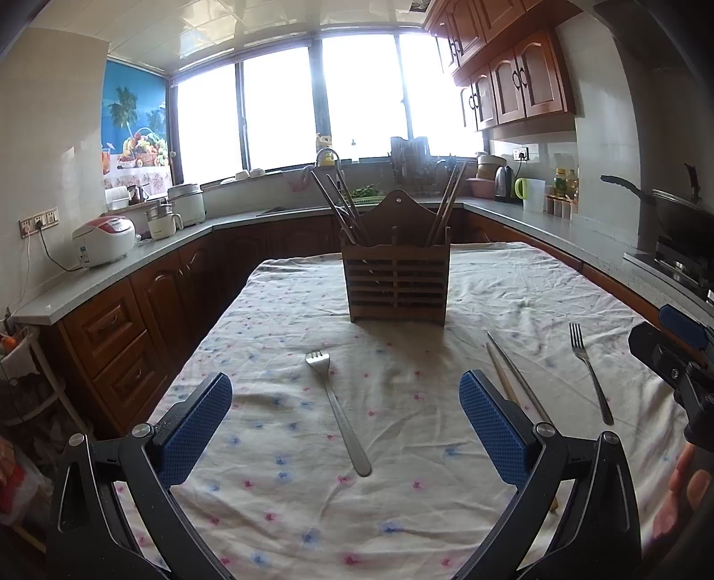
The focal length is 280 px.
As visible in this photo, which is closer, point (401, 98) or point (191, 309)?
point (191, 309)

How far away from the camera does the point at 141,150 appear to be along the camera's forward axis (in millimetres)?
1463

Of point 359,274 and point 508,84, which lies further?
point 508,84

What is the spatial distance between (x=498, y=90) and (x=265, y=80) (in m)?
1.761

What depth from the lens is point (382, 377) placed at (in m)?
0.288

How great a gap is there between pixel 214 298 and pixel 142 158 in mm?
1315

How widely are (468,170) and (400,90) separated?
0.839m

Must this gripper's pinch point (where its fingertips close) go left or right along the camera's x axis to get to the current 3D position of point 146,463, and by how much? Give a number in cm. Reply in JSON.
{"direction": "left", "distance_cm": 5.1}

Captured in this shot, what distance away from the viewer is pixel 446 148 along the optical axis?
184.5 cm

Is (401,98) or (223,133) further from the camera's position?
(223,133)

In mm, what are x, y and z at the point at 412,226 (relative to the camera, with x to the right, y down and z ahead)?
(101, -97, 389)

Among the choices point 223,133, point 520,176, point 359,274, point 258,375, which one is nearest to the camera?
point 258,375

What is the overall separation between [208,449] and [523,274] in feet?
2.076

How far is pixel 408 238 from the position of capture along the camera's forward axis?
394 millimetres

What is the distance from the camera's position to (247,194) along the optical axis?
190.0 centimetres

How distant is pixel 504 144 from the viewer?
156.6 cm

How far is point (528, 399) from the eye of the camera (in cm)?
22.1

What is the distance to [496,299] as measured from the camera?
16.80 inches

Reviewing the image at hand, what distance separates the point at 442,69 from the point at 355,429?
224.9 centimetres

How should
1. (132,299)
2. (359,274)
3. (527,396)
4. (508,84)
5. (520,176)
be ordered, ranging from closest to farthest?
(527,396) < (359,274) < (132,299) < (508,84) < (520,176)

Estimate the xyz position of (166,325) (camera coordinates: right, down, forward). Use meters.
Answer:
(-0.780, 0.144, 1.031)

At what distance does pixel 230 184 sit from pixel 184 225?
20.84 inches

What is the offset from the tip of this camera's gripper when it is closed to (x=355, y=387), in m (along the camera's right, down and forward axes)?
(0.013, 0.065, 0.150)

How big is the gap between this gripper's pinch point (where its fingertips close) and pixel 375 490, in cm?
12.3

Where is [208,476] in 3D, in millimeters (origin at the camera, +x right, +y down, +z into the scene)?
(-116, 158, 177)

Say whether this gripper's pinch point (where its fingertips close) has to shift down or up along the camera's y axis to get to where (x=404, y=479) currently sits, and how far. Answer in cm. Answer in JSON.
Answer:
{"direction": "down", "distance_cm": 10.9}

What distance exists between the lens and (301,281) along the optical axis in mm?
580
